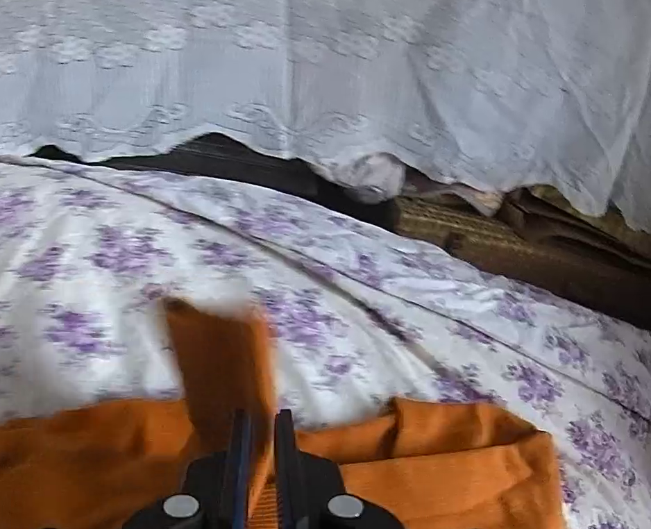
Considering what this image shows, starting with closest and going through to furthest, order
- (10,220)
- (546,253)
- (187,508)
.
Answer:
1. (187,508)
2. (10,220)
3. (546,253)

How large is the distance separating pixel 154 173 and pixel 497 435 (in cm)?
44.3

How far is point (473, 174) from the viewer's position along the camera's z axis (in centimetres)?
52.4

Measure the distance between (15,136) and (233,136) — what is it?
1.019 ft

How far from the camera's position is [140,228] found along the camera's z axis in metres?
0.373

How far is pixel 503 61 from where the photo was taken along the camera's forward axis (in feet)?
1.463

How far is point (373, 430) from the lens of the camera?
0.274 meters

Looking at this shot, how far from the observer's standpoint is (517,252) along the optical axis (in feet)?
1.880

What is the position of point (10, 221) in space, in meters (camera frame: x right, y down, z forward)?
(-0.298, -0.052, 0.330)

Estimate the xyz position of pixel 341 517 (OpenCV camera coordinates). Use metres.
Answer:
(0.004, 0.043, 0.064)

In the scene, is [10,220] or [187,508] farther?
[10,220]

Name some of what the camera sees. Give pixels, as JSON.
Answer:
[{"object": "white lace cover", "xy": [198, 16]}]

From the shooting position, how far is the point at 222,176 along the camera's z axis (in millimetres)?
541

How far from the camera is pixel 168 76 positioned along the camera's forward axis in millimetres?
463

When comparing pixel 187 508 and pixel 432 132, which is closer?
pixel 187 508

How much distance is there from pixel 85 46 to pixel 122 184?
0.652 ft

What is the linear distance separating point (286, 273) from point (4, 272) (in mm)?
252

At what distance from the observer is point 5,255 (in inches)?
11.69
